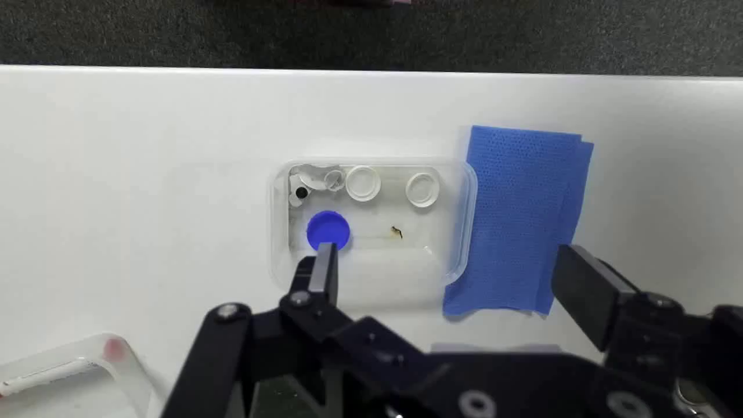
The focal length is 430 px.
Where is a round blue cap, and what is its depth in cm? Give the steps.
Location: (328, 230)
Endpoints: (306, 230), (349, 229)
Size in pixels = √((349 − 306)² + (230 − 229)²) = 43 px
Actual size ≈ 3.8 cm
Distance from the camera = focal length × actual size / size in pixels = 430 × 3.8 / 43 = 38.0 cm
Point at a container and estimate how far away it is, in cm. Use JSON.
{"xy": [403, 254], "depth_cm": 41.1}
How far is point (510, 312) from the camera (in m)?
0.460
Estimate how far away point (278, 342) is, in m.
0.112
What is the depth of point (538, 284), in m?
0.447
